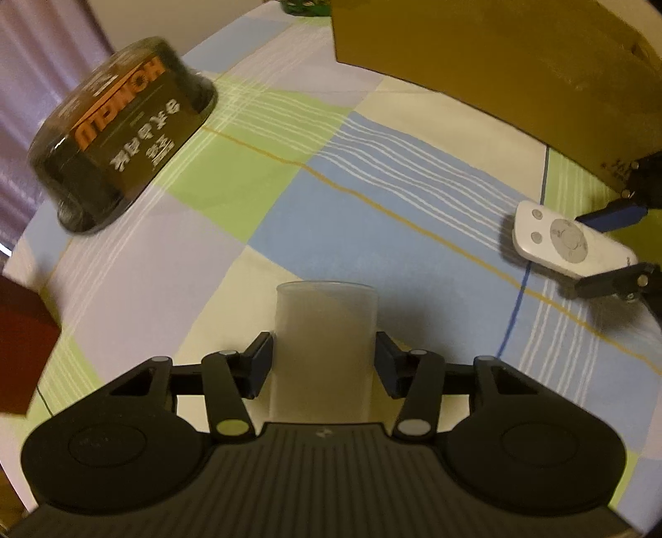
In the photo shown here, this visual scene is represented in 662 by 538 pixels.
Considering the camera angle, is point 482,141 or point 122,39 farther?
point 122,39

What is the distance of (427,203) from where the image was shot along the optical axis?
0.654 ft

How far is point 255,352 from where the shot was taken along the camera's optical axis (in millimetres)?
118

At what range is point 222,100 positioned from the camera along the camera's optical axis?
261 millimetres

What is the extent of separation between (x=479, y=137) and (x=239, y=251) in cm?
21.0

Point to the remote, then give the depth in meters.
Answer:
(568,244), 0.148 meters

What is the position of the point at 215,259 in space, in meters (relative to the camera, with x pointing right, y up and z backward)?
(-0.076, 0.006, -0.194)

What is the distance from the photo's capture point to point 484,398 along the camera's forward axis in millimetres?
68

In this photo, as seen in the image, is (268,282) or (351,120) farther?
(351,120)

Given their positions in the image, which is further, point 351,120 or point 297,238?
point 351,120

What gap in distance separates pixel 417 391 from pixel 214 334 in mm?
136

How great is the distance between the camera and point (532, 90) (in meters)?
0.179

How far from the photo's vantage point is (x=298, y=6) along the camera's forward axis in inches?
12.33

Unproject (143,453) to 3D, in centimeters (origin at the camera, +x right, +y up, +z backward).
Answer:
(-3.6, -3.6, -4.4)

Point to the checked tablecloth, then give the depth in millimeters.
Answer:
[372,198], 203 millimeters

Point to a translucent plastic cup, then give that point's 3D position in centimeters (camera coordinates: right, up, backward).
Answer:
[325,331], at (-0.3, -2.9, -14.5)

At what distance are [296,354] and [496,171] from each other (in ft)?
0.642

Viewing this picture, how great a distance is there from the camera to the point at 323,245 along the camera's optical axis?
0.631 feet

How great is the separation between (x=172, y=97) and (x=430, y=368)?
0.893 feet

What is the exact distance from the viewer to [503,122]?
227 mm
